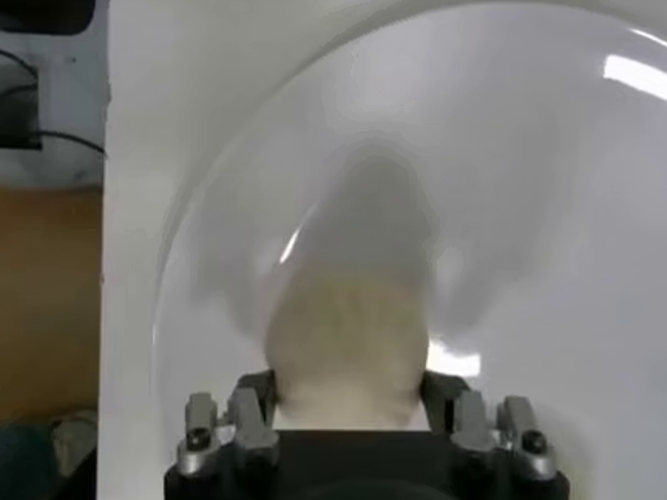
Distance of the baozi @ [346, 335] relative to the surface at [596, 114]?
About 5.9 inches
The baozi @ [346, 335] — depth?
About 8.9 inches
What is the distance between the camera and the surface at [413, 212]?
About 9.6 inches
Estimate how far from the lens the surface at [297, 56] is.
About 9.7 inches
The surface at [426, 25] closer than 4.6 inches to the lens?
No
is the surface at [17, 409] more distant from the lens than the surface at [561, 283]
Yes
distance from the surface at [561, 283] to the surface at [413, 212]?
About 3.2 inches
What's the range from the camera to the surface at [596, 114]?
About 9.1 inches
